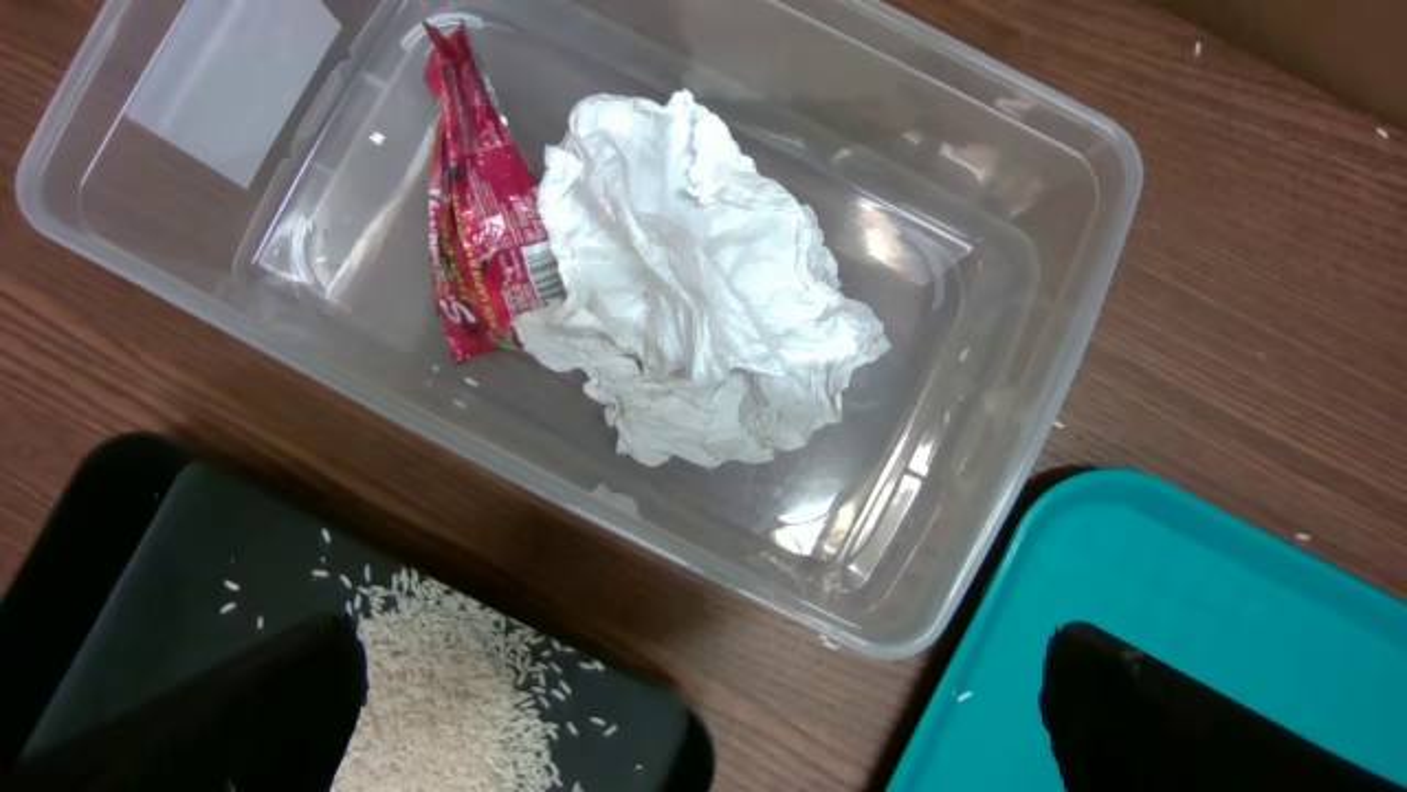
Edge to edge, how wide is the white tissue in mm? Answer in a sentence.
I'd estimate 115 mm.

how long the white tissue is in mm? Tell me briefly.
Around 163 mm long.

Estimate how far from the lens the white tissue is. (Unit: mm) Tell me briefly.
288 mm.

